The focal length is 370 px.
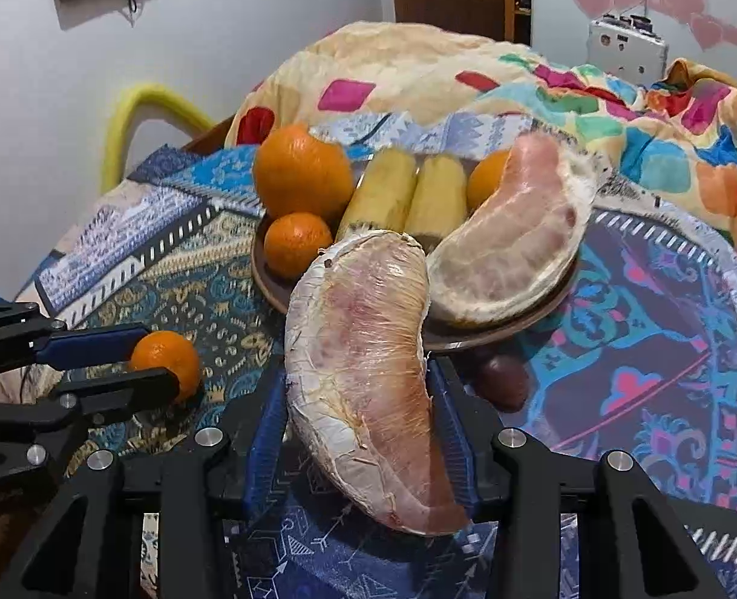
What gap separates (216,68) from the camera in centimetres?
122.4

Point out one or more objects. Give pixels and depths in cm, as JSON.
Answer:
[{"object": "colourful patchwork blanket", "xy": [579, 117], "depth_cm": 46.3}, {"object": "dark round fruit", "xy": [501, 380], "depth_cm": 14.9}, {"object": "big orange", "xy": [303, 173], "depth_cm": 19.2}, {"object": "large peeled pomelo wedge", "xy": [361, 377], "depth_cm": 10.7}]

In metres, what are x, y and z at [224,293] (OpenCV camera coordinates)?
(-0.087, -0.003, 0.215)

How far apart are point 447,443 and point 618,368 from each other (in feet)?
0.400

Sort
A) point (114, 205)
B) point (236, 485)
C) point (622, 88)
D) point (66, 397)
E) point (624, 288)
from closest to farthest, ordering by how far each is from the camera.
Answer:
point (236, 485) < point (66, 397) < point (624, 288) < point (114, 205) < point (622, 88)

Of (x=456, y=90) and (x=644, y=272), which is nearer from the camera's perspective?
(x=644, y=272)

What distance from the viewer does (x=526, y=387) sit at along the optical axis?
15.0 cm

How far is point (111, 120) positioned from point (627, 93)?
1544mm

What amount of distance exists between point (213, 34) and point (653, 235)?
1.602 m

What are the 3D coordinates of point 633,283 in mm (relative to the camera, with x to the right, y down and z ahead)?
(165, -7, 190)

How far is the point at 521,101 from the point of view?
444 millimetres

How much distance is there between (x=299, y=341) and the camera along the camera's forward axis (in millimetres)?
110

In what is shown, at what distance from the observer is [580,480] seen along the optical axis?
66 millimetres

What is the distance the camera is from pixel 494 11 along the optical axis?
5.937 ft

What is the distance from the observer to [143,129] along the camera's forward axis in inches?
41.25

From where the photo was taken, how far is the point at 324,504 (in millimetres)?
125

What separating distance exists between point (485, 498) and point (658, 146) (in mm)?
595

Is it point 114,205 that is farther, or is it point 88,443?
point 114,205
